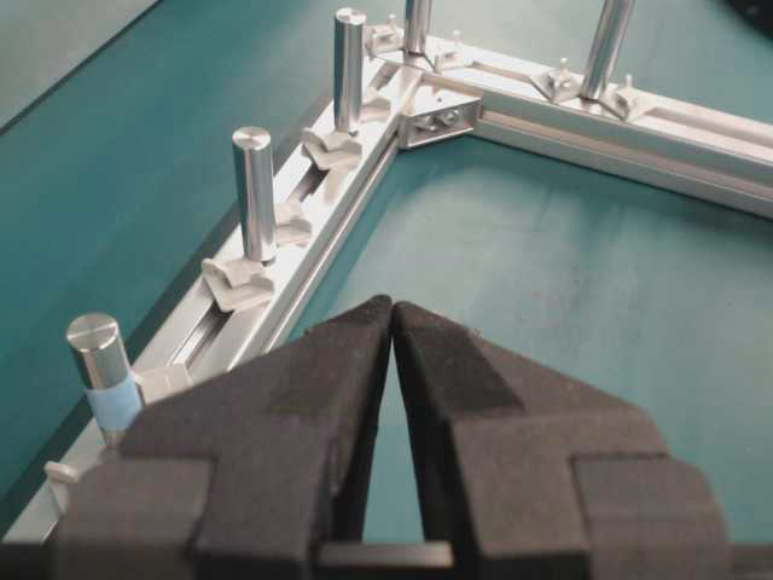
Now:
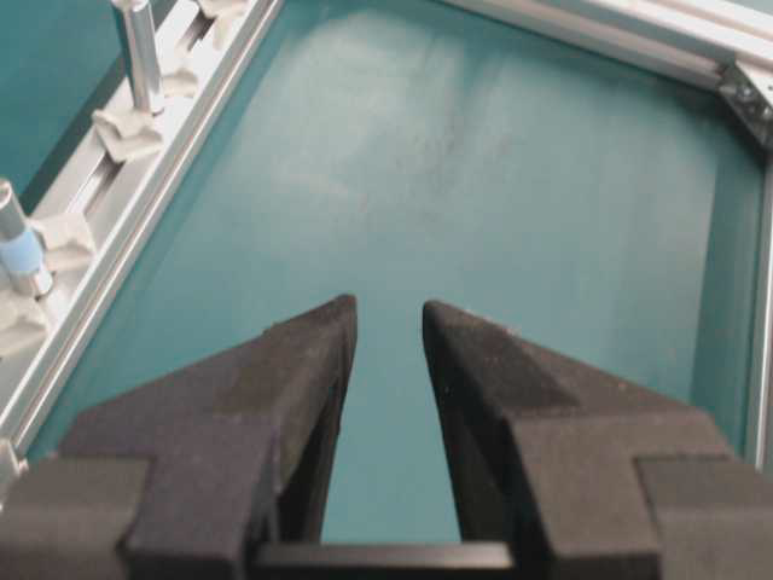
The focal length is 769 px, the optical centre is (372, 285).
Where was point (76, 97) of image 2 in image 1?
[182, 251]
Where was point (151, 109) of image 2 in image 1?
[263, 257]
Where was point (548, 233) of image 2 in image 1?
[697, 396]
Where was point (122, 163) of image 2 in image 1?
[229, 314]
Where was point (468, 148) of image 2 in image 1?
[595, 303]
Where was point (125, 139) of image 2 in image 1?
[233, 288]
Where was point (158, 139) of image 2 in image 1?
[269, 288]
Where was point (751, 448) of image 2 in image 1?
out of view
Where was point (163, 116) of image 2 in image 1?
[274, 265]
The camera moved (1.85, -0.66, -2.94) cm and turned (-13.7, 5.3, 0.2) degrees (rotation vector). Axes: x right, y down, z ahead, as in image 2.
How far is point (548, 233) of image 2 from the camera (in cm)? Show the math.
In image 1: (697, 396)
Lens distortion: small
With the camera's turn undone = (697, 396) rotated by (13.7, -5.3, -0.2) degrees = (614, 209)
Parallax in x = 614 - 548 = 66 px
Pixels from centre = 614 - 372 = 242 px
Depth = (focal length * move right - pixels from centre * move ahead) / parallax = (769 * 1.85 - 242 * (-2.94)) / 66 = (1422.65 - (-711.48)) / 66 = 2134.13 / 66 = 32.3 cm
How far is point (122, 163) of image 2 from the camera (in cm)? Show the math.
In image 1: (229, 314)
Lens distortion: small
With the camera's turn undone = (229, 314) rotated by (13.7, -5.3, -0.2) degrees = (150, 127)
Parallax in y = 127 - 163 = -36 px
Pixels from centre = 127 - 285 = -158 px
Depth = (focal length * move down - pixels from centre * move ahead) / parallax = (769 * (-0.66) - (-158) * (-2.94)) / (-36) = (-507.54 - 464.52) / (-36) = -972.06 / (-36) = 27.0 cm
